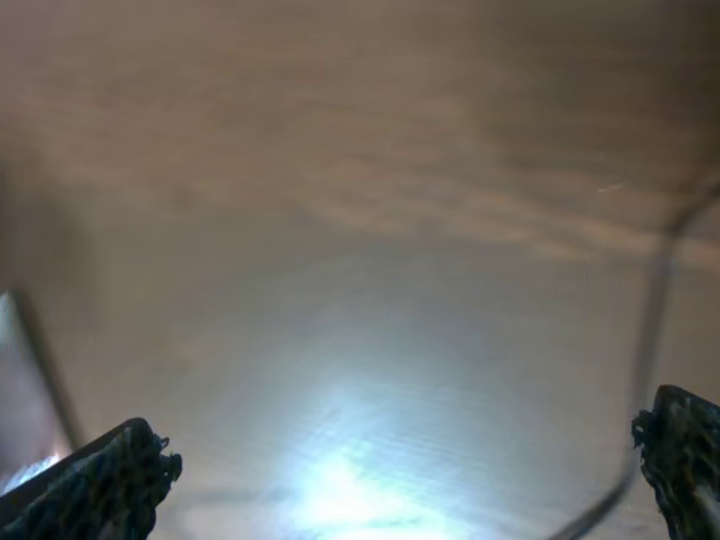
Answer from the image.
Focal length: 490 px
**Question:** Order the spot at pixel <267, 258> and the spot at pixel <617, 410> by distance to the camera: which is closest?
**Answer:** the spot at pixel <617, 410>

**Question:** Let me check the distance from the spot at pixel <374, 159> to the spot at pixel <329, 144>. Use centimetres. Roughly is fine.
**Answer:** 3 cm

**Question:** Report the point-to-point distance between the spot at pixel <617, 410> and the spot at pixel <156, 26>. Use centimetres. Roughly is fine.
**Answer:** 40 cm

**Question:** the spot at pixel <635, 482> or the spot at pixel <156, 26> nearer to camera
**Answer:** the spot at pixel <635, 482>

**Question:** Range to the spot at pixel <329, 144>, in centimetres? Roughly is fine.
**Answer:** 32 cm

**Question:** Please report the distance between the lens and the spot at pixel <374, 159>. Use centimetres. Roughly is fine.
**Answer:** 31 cm

